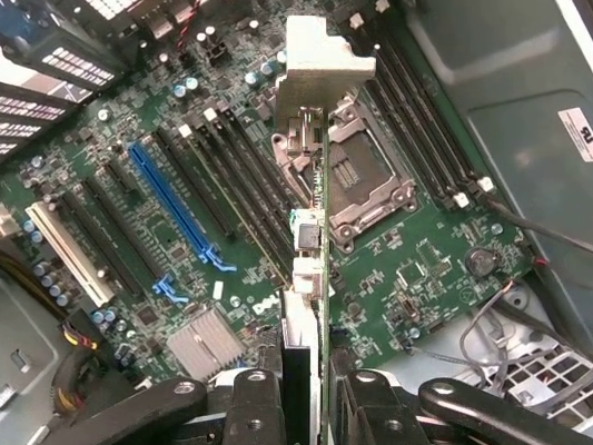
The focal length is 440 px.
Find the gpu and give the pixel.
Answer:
[306, 272]

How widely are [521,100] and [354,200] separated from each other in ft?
0.40

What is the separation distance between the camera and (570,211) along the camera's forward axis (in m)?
0.27

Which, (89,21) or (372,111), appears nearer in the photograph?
(89,21)

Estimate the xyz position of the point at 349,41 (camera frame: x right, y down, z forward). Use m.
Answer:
(0.037, -0.127, 0.306)

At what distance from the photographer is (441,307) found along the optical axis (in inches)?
13.55

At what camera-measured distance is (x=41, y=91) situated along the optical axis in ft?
0.78

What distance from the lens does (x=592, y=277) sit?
0.951ft

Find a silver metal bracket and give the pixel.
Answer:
[318, 56]

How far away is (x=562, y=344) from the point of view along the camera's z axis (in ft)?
1.17

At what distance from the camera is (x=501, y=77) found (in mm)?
253

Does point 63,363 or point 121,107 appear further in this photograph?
point 121,107

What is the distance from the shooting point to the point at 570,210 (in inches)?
10.71

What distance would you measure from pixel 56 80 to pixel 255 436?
237mm

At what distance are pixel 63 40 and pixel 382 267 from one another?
0.25m

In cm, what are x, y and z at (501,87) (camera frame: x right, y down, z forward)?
(11.9, -7.9, 25.8)

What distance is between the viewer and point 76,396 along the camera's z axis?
26.4cm

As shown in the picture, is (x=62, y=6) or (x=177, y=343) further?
(x=177, y=343)

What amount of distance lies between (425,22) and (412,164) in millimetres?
96
